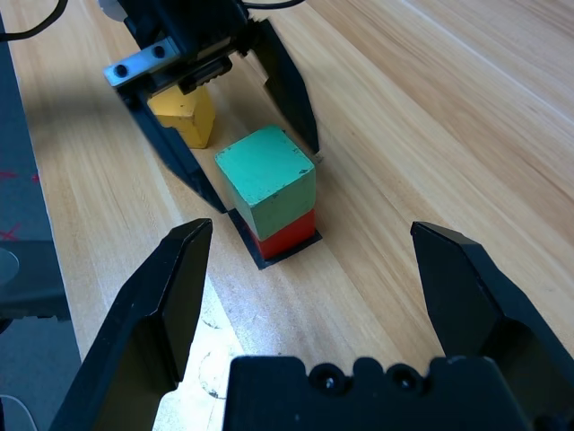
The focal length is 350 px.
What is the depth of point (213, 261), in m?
0.245
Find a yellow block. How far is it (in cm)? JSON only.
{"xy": [186, 112], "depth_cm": 26.3}
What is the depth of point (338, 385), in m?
0.062
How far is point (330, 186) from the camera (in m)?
0.269
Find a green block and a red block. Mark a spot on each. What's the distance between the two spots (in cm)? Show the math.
Green block: pixel (270, 175), depth ~ 18.7 cm
Red block: pixel (300, 231), depth ~ 23.4 cm
Difference across the image ~ 3.6 cm
Depth difference = 23.4 - 18.7 = 4.7 cm
Total distance = sqrt(difference across the image**2 + depth difference**2) = sqrt(3.6**2 + 4.7**2) = 5.9 cm
